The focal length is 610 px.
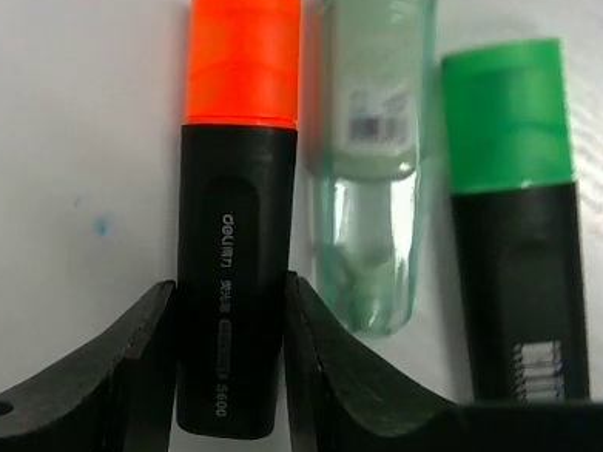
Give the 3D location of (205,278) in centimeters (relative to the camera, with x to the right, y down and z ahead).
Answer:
(-2.1, 1.2, 13.3)

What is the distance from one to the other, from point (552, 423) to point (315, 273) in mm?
117

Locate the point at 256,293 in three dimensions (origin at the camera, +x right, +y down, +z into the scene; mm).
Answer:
(-10, 15, 135)

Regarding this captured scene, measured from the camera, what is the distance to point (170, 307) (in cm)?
12.8

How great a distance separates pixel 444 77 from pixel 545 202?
0.116 ft

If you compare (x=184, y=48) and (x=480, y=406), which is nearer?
(x=480, y=406)

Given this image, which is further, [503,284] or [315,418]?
[503,284]

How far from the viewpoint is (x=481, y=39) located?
0.151 meters

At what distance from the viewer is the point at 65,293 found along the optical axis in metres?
0.154

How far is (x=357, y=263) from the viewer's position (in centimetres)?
14.6

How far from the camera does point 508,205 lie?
0.137 meters

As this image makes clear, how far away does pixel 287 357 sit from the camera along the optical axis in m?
0.135

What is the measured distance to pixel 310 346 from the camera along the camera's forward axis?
10.2cm

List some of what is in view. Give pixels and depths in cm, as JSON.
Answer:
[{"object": "mint pen", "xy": [373, 181], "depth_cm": 14.4}, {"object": "orange highlighter", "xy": [239, 150], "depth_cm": 13.1}]

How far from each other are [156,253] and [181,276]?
1.9 centimetres

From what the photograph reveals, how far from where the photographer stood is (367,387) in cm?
8.4

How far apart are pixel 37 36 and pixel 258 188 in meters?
0.075

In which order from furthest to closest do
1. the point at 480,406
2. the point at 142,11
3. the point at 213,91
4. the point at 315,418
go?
the point at 142,11 → the point at 213,91 → the point at 315,418 → the point at 480,406
